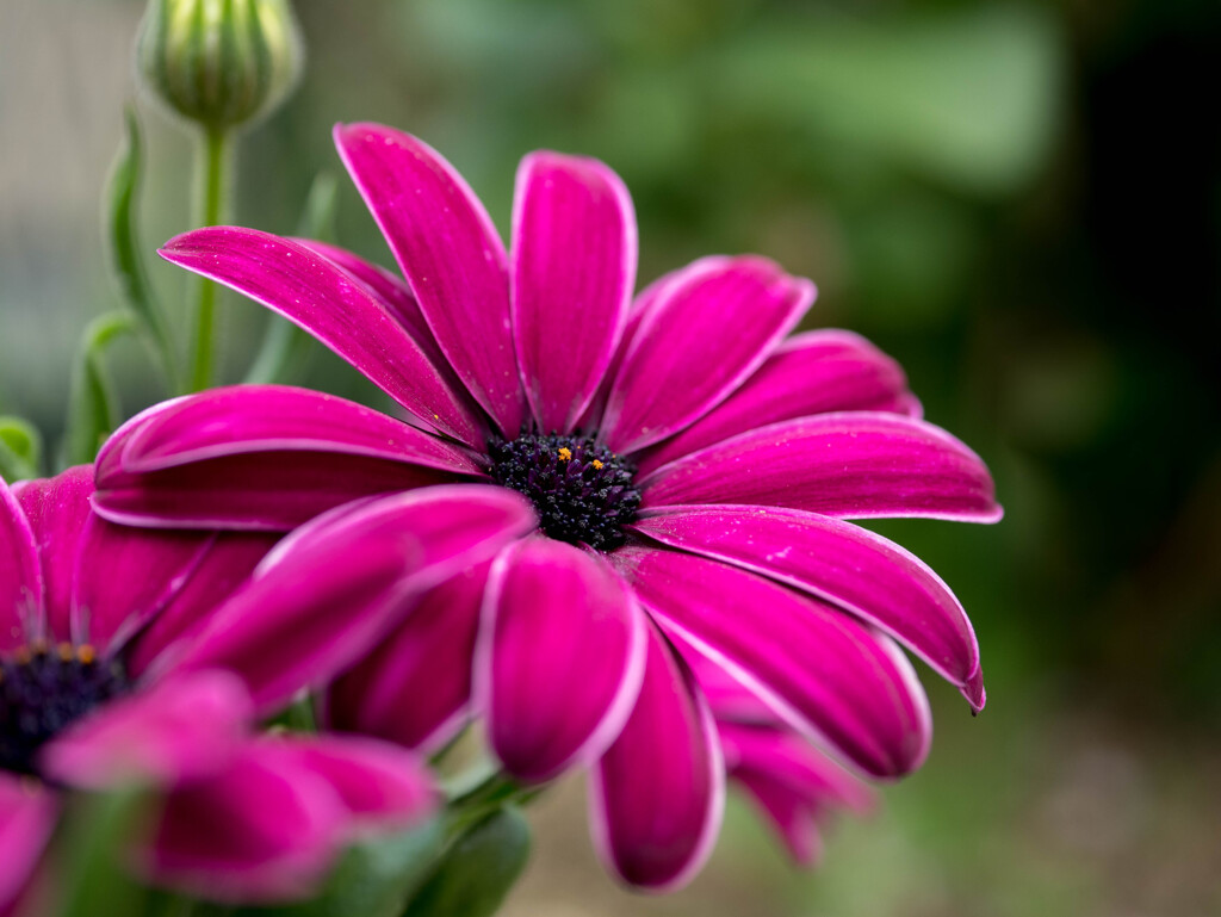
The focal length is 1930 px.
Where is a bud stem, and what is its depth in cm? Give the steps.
Position in the image: (208, 215)
Opposite edges: (198, 391), (215, 128)
Apparent size = √((215 − 198)² + (391 − 128)²) = 264 px
Real size ≈ 2.1 cm
Distance from the camera = focal length × real size ÷ apparent size = 1930 × 2.1 ÷ 264 = 15.4 cm
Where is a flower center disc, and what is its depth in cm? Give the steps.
Position in the image: (570, 487)
Opposite edges: (494, 442), (630, 520)
Apparent size = √((630 − 494)² + (520 − 442)²) = 157 px
Real size ≈ 1.2 cm
Distance from the camera = focal length × real size ÷ apparent size = 1930 × 1.2 ÷ 157 = 14.8 cm
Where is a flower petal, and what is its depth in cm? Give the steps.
Position in the image: (351, 584)
Opposite edges: (174, 670), (512, 493)
Apparent size = √((512 − 174)² + (670 − 493)²) = 382 px
Real size ≈ 2.1 cm
Distance from the camera = focal length × real size ÷ apparent size = 1930 × 2.1 ÷ 382 = 10.6 cm
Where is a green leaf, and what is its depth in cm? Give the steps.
Position in the image: (132, 247)
Opposite edges: (124, 110), (171, 386)
Apparent size = √((171 − 124)² + (386 − 110)²) = 280 px
Real size ≈ 2.2 cm
Distance from the camera = focal length × real size ÷ apparent size = 1930 × 2.2 ÷ 280 = 15.2 cm
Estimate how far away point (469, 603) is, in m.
0.11
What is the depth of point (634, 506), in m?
0.15
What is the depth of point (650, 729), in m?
0.11
